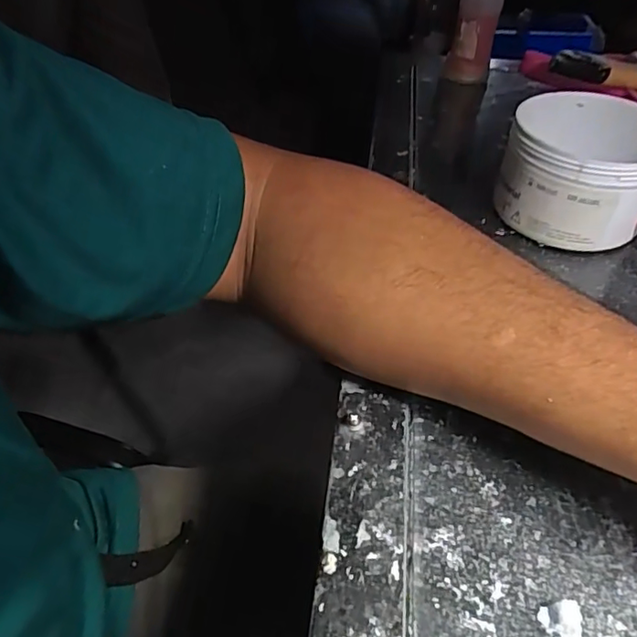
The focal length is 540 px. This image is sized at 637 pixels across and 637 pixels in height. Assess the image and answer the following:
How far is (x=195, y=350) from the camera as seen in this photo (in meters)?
1.224

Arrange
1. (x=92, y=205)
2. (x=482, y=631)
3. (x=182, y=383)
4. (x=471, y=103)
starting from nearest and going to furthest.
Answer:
(x=482, y=631) < (x=92, y=205) < (x=471, y=103) < (x=182, y=383)

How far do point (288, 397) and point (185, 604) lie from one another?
77.2cm

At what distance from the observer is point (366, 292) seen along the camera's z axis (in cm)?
22.2

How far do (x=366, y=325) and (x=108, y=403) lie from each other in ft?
2.686

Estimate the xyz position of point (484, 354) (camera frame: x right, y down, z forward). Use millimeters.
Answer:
(62, 13, 205)

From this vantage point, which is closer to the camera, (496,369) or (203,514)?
(496,369)

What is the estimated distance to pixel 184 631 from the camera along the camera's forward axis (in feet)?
1.275

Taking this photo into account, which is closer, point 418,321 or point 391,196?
point 418,321

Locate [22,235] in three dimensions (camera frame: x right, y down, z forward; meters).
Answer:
(-0.109, -0.031, 0.195)

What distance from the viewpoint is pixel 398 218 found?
9.26 inches

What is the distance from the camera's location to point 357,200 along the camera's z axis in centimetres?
24.2

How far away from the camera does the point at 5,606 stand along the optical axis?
23.4 centimetres

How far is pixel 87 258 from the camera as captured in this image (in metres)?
0.211

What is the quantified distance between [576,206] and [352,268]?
16.0cm

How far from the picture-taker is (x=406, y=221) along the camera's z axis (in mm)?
235

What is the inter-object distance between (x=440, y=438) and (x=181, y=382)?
996 mm

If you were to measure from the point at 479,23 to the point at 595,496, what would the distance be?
431mm

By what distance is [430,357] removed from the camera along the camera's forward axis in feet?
0.702

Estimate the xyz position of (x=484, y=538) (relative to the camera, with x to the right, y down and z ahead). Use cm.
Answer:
(6.2, 8.3, 20.7)

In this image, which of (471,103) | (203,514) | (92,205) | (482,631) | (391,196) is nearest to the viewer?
(482,631)

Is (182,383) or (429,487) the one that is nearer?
(429,487)

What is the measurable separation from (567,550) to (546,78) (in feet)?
1.075
